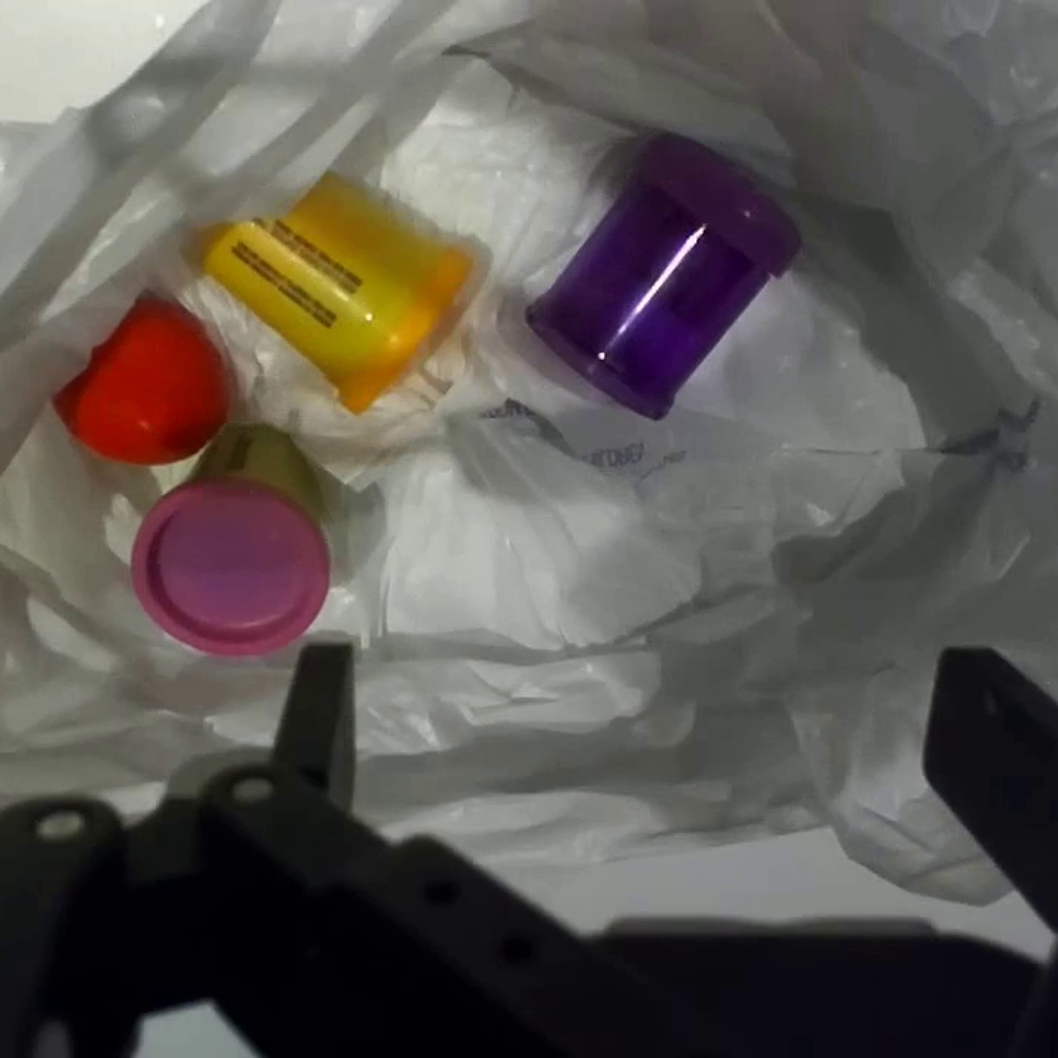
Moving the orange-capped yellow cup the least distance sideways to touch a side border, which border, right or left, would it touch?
Left.
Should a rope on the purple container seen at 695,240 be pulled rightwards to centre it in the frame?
No.
